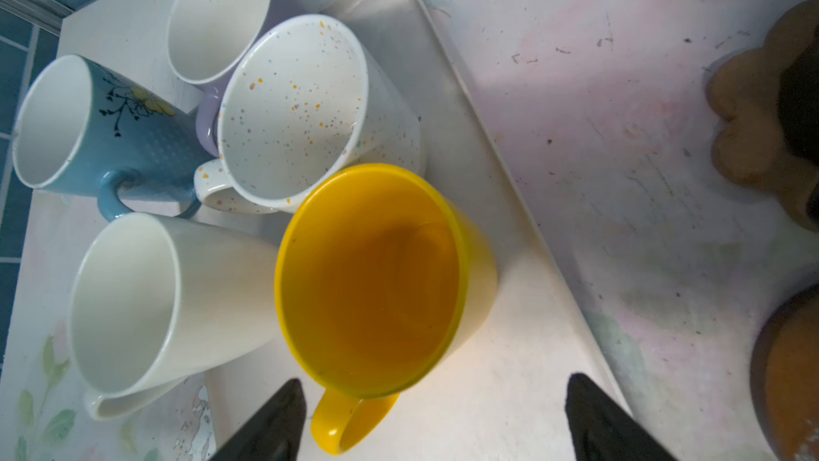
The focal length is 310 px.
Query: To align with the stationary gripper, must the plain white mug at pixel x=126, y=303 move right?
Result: yes
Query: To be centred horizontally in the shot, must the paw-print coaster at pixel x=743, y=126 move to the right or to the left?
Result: left
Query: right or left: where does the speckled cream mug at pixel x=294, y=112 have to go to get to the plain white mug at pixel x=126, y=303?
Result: left
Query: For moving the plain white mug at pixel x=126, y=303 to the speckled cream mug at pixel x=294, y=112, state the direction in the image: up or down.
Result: up
